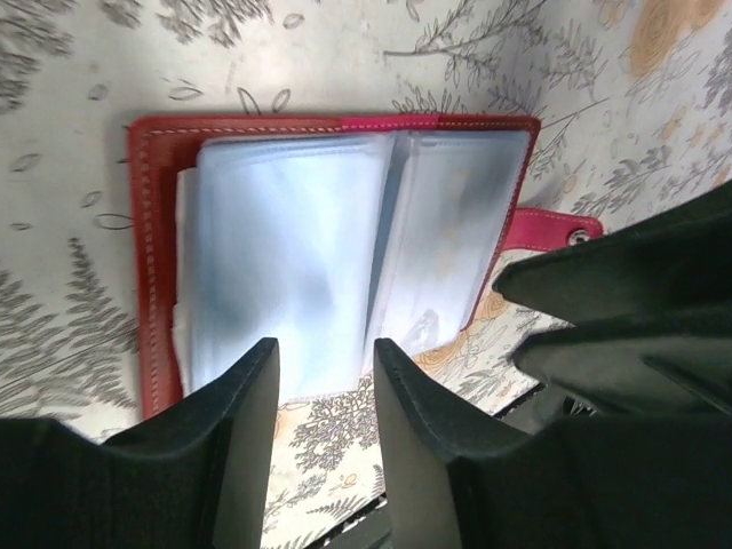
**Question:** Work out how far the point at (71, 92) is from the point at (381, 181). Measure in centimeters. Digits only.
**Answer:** 8.6

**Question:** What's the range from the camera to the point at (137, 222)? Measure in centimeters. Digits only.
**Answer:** 11.9

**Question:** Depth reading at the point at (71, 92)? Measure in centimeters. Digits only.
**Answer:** 9.9

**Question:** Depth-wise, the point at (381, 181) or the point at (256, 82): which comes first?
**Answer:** point at (256, 82)

